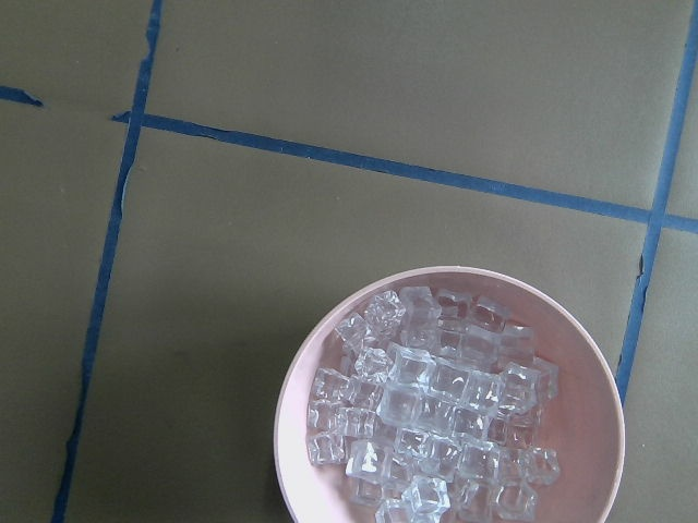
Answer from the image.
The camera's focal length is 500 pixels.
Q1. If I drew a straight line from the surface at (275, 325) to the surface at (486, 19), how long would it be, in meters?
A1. ~0.283 meters

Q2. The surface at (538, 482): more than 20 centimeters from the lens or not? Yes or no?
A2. yes

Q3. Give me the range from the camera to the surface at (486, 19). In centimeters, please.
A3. 38.0 centimeters or so.

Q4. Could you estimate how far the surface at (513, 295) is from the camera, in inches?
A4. Approximately 12.3 inches.

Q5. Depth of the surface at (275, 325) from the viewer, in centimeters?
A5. It's 38.9 centimeters away.

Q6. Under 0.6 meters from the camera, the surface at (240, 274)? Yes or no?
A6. yes

